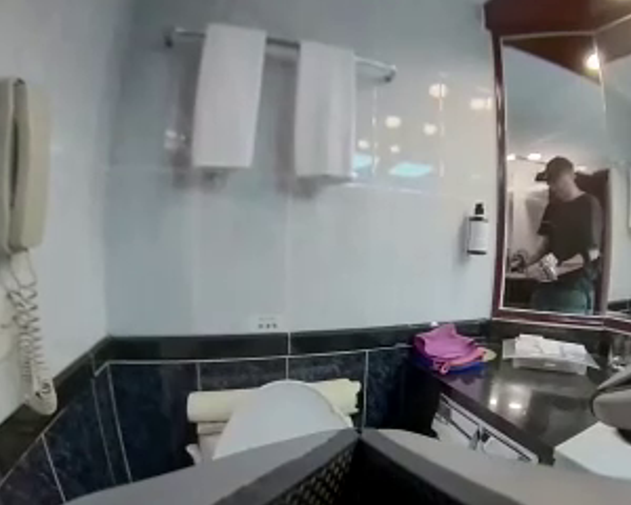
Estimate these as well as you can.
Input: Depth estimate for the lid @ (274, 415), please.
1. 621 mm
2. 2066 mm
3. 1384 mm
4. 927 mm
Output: 1.
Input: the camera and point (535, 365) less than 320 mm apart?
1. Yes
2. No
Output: 2.
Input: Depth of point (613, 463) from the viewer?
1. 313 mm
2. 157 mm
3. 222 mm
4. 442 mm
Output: 1.
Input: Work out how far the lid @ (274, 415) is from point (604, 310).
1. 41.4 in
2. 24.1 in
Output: 1.
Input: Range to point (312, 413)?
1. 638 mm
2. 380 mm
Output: 1.
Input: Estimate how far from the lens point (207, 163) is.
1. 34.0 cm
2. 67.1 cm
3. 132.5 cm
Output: 2.
